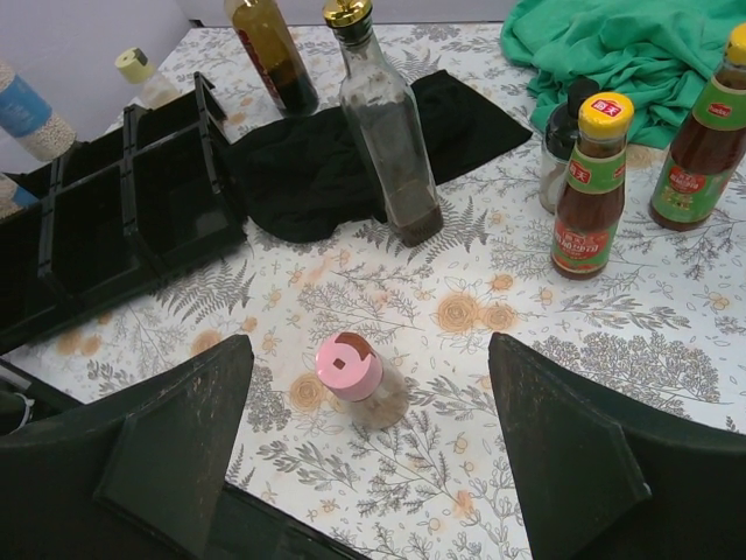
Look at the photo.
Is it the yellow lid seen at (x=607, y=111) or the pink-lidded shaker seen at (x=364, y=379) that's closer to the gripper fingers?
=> The pink-lidded shaker
